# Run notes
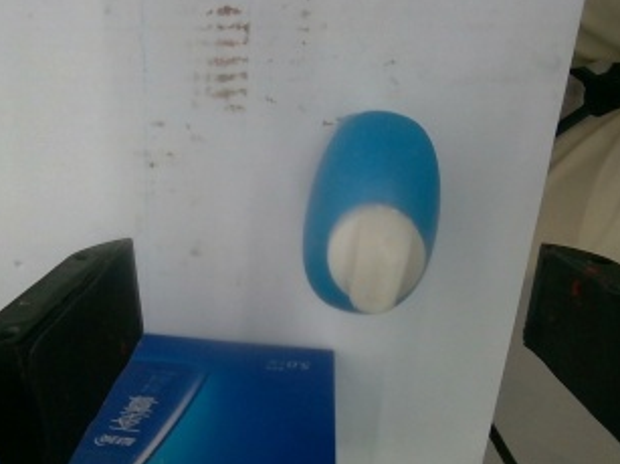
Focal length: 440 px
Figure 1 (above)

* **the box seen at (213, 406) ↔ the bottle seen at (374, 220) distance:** 195 millimetres.
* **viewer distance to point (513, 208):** 337 millimetres.
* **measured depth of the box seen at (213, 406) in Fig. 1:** 280 millimetres.
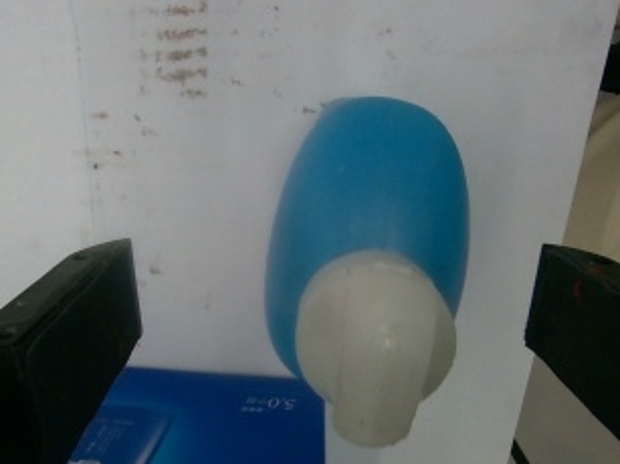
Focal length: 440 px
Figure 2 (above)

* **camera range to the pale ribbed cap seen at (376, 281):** 89 millimetres.
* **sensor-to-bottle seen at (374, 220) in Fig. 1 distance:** 149 millimetres.
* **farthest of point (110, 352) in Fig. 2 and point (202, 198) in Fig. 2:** Point (202, 198) in Fig. 2.
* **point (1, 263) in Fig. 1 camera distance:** 357 millimetres.
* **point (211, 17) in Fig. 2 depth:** 245 millimetres.
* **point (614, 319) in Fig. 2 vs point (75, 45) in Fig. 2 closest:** Point (614, 319) in Fig. 2.
